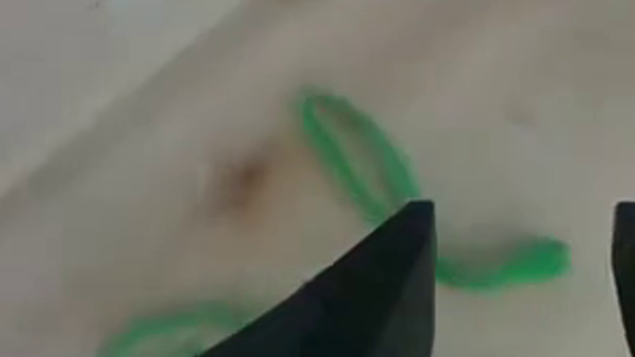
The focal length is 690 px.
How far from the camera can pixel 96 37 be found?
0.521 feet

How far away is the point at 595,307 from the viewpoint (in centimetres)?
16.7

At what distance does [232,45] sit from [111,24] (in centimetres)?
2.6

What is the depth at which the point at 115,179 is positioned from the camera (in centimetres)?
16.0

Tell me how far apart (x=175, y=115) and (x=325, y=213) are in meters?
0.040

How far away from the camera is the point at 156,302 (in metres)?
0.162

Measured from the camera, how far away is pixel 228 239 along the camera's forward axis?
0.532 ft

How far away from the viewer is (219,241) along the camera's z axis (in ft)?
0.531

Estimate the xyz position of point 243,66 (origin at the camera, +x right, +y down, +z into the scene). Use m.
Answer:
(-0.016, -0.026, 0.161)

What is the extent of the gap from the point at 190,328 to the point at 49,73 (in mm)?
63

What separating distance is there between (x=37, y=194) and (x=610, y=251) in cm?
12.1

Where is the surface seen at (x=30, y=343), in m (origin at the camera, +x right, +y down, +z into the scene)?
(-0.059, 0.034, 0.161)

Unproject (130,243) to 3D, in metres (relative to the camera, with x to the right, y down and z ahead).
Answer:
(-0.039, 0.014, 0.161)

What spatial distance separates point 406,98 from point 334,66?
1.9cm

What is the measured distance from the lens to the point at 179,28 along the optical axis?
0.523 feet

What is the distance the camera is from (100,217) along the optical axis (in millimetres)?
161

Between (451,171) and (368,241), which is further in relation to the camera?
(451,171)

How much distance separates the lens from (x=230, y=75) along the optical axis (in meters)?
0.161

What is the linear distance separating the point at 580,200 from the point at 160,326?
0.102m

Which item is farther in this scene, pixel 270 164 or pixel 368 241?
pixel 270 164
